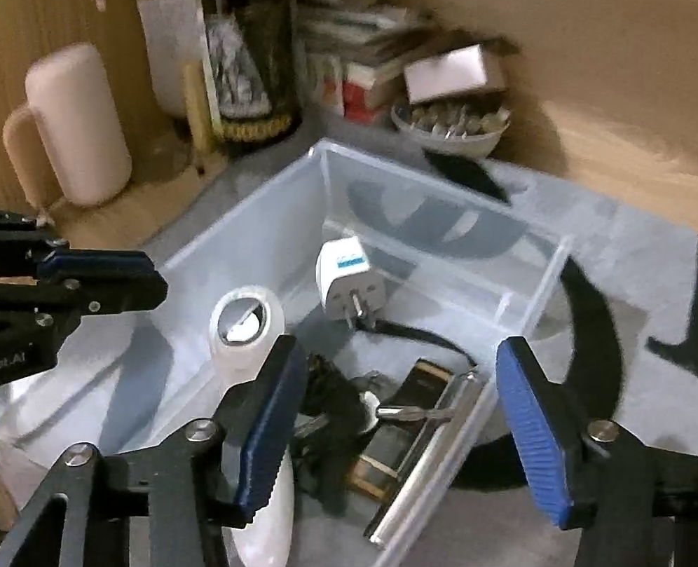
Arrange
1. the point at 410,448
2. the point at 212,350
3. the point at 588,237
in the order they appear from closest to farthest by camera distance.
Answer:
the point at 410,448 → the point at 212,350 → the point at 588,237

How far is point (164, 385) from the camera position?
24.0cm

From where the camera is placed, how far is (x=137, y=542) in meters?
0.176

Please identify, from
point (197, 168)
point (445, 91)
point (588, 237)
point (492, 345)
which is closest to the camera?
point (492, 345)

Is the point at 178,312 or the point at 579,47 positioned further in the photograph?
the point at 579,47

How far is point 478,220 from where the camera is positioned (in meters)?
0.227

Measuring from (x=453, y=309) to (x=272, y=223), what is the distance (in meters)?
0.123

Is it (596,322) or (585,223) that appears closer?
(596,322)

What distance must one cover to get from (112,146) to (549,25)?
42.7 centimetres

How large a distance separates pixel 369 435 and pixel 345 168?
0.157m

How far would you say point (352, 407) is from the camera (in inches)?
8.27

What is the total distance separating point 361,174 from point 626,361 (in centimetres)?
20.4

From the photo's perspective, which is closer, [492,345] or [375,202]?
[492,345]

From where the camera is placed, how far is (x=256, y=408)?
8.9cm

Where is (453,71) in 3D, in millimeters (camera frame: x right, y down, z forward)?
(84, -176, 322)

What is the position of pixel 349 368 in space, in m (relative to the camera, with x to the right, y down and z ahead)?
(0.000, 0.048, 0.243)

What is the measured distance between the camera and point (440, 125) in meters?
0.339

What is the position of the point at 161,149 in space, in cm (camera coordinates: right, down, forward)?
(-22.0, -14.8, 44.9)

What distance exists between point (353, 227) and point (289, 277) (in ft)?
0.185

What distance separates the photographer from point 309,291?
0.926ft

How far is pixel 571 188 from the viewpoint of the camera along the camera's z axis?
333 mm

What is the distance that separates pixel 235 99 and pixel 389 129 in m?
0.139

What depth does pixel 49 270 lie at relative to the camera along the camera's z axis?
0.145m
